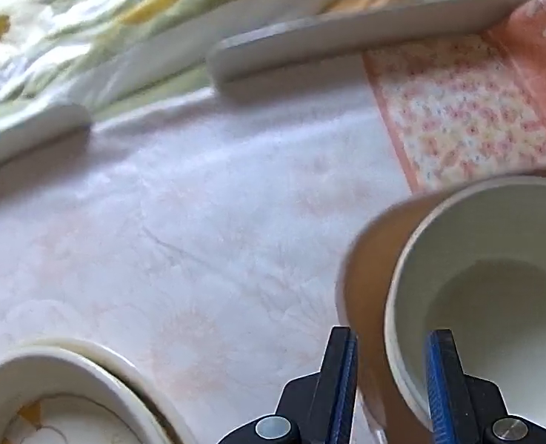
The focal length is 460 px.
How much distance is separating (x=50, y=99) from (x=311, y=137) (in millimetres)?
502

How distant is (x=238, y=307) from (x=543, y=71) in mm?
273

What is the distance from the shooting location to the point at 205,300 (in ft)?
0.913

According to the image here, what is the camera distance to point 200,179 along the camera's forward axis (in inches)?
12.66

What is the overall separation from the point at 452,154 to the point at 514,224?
15.1 centimetres

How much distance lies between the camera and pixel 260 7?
63.5 cm

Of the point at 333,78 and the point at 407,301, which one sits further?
the point at 333,78

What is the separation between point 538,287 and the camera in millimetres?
156

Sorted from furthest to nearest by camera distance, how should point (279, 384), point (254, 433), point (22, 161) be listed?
point (22, 161) → point (279, 384) → point (254, 433)

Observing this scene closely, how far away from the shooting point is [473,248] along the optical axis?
0.528 ft

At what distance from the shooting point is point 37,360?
0.229 metres

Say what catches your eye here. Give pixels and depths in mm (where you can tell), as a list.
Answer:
- orange patterned runner (540, 99): 289 mm
- tan handled dish (370, 278)
- pale pink floral cloth (169, 247): 301 mm
- cream bowl (530, 322): 156 mm

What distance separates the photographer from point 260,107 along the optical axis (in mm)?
340

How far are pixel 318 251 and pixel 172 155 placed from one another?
137 millimetres

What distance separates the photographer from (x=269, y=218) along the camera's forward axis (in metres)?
0.296

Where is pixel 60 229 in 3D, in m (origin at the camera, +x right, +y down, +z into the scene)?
(-0.167, 0.005, 0.329)

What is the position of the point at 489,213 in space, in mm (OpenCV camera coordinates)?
(77, -3, 151)

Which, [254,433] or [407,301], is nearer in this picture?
[254,433]
